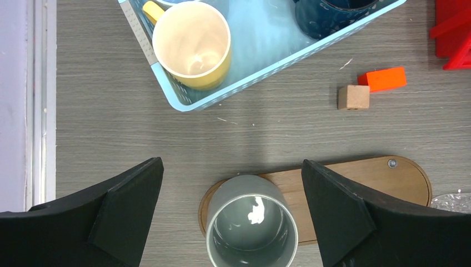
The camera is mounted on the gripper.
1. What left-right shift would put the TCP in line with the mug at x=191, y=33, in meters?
left 0.047 m
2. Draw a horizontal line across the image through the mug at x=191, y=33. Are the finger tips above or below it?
below
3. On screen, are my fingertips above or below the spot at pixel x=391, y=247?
above
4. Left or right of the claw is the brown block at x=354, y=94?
right
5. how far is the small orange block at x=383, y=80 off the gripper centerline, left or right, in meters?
right 0.201 m
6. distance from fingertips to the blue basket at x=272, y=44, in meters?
about 0.250 m
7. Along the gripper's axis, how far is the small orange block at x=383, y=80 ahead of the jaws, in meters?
about 0.176 m
